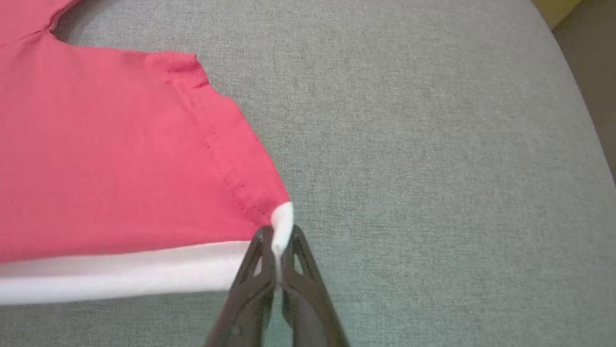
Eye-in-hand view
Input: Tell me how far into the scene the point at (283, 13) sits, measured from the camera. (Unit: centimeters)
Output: Approx. 24.1 centimeters
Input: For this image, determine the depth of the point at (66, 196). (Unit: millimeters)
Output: Approx. 151 millimeters
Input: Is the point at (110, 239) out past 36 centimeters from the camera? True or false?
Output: False
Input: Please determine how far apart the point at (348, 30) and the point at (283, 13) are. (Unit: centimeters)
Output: Approx. 4.9 centimeters
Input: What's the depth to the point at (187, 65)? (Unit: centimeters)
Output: Approx. 19.9 centimeters
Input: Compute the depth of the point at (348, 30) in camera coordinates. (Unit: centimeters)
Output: Approx. 24.4 centimeters
